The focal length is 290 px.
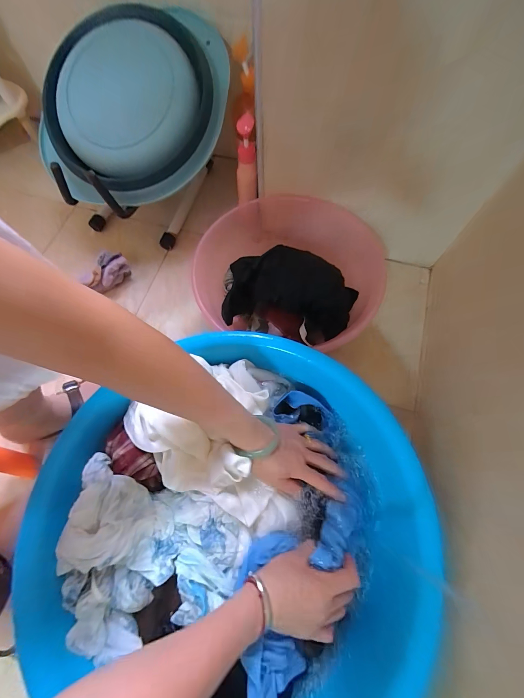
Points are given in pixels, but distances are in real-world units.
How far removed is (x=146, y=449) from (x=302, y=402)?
233 millimetres

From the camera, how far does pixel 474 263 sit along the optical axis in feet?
1.935

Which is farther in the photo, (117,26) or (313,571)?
(117,26)

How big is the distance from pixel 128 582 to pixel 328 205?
2.290 feet

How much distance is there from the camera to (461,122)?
43.5 centimetres

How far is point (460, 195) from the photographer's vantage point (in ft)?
1.757

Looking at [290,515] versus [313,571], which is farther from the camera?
[290,515]

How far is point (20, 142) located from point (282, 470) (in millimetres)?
1097

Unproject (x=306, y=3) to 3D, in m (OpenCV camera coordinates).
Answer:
(0.037, -0.287, 0.241)

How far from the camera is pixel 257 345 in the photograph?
0.443 metres

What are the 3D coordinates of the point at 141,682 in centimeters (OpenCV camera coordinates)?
(-9.1, 25.2, 22.0)

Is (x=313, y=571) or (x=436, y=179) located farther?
(x=436, y=179)

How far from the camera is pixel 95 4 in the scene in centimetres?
62.5

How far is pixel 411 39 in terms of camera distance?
31.7 centimetres

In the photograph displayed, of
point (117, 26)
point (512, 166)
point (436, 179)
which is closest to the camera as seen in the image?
point (512, 166)

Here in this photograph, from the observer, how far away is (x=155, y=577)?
1.189ft

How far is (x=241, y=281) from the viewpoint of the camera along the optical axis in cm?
53.8

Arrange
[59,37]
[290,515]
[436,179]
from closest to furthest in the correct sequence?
[290,515], [436,179], [59,37]

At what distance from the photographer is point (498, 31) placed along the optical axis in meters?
0.329

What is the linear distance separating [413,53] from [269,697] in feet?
2.434

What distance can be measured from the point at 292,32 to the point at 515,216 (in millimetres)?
467

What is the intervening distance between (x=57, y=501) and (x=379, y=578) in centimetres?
45.3

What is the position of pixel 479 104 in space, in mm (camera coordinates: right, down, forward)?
(306, -345, 409)
